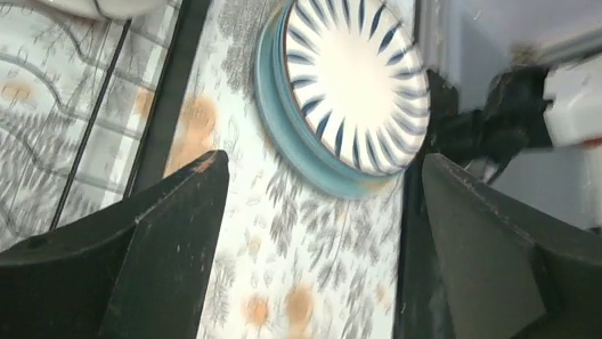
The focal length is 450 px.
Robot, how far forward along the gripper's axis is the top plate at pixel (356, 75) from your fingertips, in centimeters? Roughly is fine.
about 23 cm
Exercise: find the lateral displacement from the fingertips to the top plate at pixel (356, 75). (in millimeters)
28 mm right
